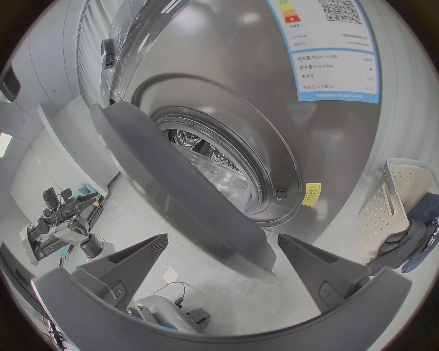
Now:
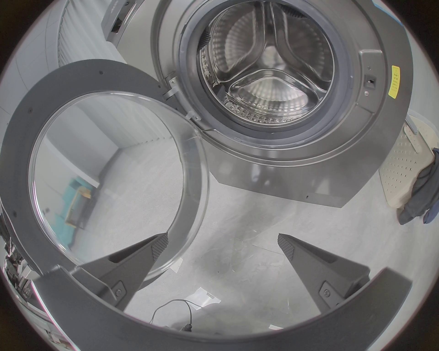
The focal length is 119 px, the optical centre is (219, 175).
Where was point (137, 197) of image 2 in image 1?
[139, 215]
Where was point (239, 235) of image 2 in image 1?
[211, 264]
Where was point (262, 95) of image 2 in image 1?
hidden
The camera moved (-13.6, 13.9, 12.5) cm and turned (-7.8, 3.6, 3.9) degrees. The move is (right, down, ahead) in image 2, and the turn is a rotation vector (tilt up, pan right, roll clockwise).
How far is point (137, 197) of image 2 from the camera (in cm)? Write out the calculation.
Match in image 1: (139, 215)
Lens distortion: too large to triangulate
Depth: about 100.8 cm
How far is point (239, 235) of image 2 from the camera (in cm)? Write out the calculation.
Match in image 1: (211, 264)
Lens distortion: too large to triangulate
Depth: about 47.5 cm
